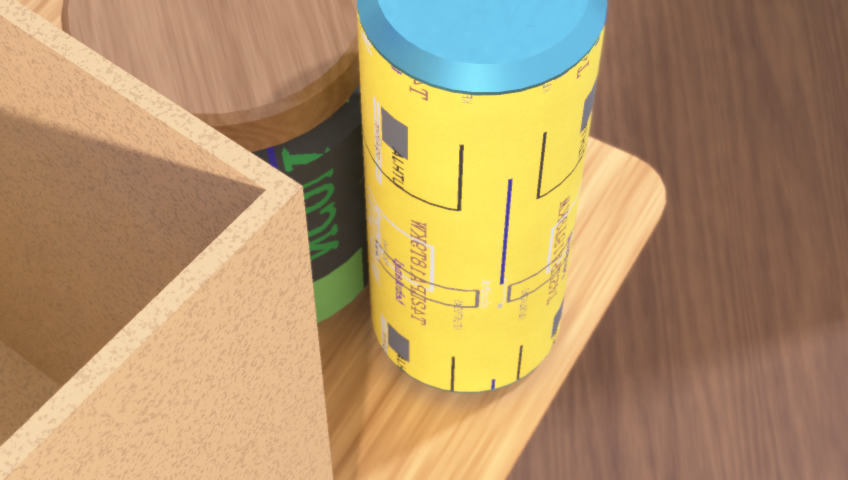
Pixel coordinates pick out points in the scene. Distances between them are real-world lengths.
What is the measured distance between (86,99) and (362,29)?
7.3 centimetres

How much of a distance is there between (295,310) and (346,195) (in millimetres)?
119

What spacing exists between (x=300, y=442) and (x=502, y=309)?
8.8cm

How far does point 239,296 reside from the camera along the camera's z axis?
247mm

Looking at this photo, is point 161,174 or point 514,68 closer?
point 161,174

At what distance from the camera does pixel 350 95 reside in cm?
36.6

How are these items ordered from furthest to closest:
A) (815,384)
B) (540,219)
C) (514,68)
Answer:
(815,384) > (540,219) > (514,68)

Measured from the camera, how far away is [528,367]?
41.2cm

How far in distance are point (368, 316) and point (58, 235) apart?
123 mm

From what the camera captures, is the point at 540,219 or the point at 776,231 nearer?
the point at 540,219

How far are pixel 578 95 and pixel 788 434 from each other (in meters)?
0.97

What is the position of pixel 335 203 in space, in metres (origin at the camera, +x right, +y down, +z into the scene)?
(-0.022, -0.009, 0.384)

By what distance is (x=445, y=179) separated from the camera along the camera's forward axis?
1.096ft

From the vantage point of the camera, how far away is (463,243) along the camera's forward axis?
1.158 feet

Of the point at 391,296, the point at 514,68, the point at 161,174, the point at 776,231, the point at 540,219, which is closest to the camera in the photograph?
the point at 161,174

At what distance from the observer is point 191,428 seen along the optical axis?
0.26 meters

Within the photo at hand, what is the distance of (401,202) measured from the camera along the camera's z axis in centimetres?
35.0

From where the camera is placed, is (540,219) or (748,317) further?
(748,317)

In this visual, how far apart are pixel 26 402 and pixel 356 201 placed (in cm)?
10.6

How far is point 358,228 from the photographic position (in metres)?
0.40

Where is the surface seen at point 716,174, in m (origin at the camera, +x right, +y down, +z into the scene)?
(0.267, -0.060, 1.393)

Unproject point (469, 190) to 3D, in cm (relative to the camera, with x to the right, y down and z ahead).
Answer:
(1.0, -1.1, 33.6)

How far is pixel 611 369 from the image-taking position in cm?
127.8
